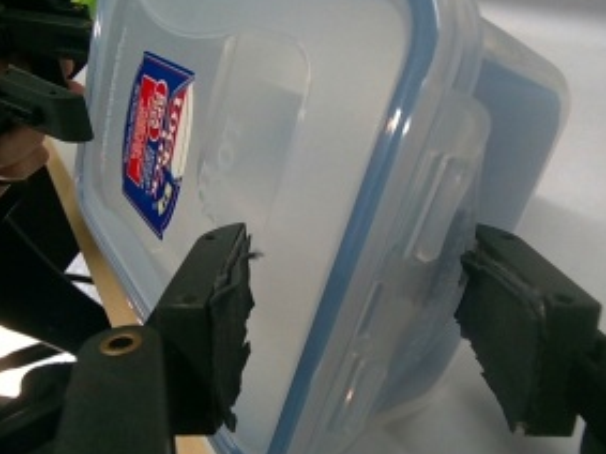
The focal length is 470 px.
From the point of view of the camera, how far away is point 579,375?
2.65 inches

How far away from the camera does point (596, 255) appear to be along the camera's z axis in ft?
0.468

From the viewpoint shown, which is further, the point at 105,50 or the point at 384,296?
the point at 105,50

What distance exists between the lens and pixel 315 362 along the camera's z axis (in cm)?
9.0

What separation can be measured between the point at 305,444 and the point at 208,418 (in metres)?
0.031

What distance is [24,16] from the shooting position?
244mm

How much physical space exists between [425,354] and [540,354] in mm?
54

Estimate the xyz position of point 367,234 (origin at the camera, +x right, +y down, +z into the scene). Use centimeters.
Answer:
(1.1, 0.1, 8.1)

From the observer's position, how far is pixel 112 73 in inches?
9.06

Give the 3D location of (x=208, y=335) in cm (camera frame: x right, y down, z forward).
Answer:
(-1.4, 1.7, 7.1)

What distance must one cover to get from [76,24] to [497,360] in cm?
26.3

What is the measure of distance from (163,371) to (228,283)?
0.073 feet

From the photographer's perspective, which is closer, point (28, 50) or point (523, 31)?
point (523, 31)

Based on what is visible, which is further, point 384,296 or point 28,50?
point 28,50

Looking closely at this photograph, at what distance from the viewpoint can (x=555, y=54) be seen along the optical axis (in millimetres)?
181

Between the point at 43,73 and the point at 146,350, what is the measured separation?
0.261m

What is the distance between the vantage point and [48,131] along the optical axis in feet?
0.657

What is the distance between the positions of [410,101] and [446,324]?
0.064 metres

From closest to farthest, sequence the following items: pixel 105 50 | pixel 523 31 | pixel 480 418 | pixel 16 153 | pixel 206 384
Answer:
pixel 206 384 < pixel 480 418 < pixel 523 31 < pixel 105 50 < pixel 16 153

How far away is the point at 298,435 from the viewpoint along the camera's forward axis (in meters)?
0.095

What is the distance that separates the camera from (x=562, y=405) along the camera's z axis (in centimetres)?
7.1

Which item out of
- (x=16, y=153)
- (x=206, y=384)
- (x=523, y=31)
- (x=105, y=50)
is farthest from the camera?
(x=16, y=153)

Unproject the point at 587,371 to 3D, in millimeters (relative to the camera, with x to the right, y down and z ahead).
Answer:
(41, 21, 65)
